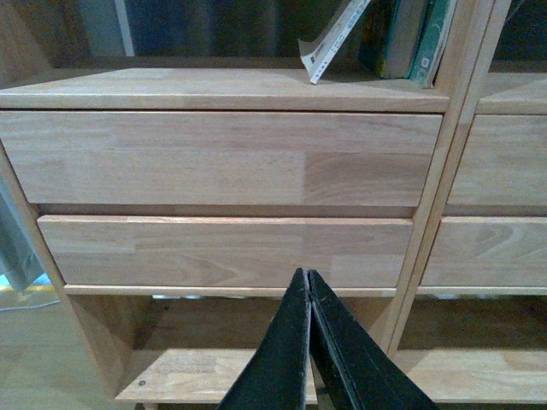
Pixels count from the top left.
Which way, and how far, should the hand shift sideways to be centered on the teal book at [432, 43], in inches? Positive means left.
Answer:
-7.4
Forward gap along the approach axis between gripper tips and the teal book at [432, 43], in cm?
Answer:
38.9
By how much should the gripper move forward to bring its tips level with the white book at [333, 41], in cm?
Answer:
40.0
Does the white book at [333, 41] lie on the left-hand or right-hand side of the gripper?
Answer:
right
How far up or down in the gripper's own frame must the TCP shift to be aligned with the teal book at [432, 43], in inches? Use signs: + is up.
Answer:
1.5
